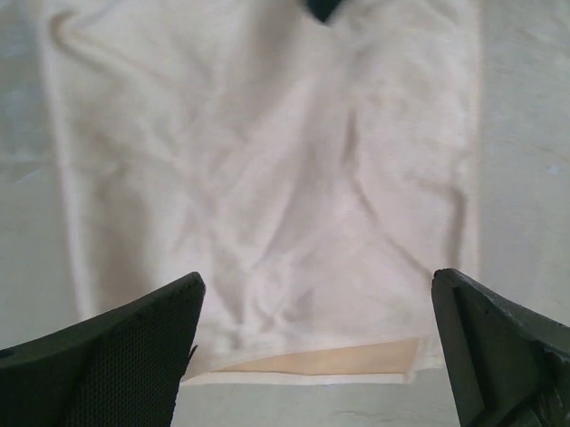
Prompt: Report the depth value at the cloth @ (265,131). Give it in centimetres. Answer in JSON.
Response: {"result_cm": 23.7}

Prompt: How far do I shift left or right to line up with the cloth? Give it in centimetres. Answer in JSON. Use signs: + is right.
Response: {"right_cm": -4.0}

